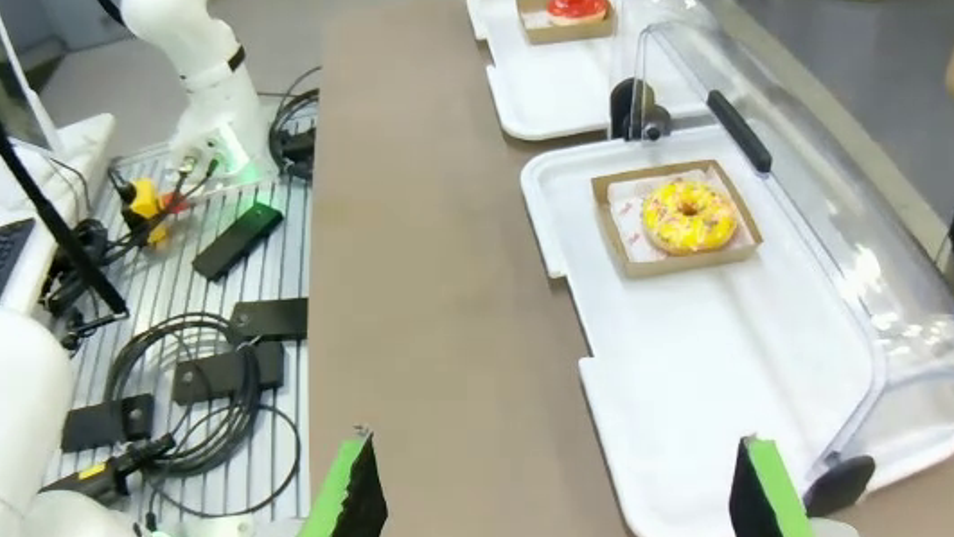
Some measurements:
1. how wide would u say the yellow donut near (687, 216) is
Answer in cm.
about 9 centimetres
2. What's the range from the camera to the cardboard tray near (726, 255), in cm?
about 60 centimetres
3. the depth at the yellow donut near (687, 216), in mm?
about 627 millimetres
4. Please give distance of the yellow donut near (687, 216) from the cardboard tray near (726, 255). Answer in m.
about 0.06 metres
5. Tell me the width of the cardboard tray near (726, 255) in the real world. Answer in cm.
about 15 centimetres
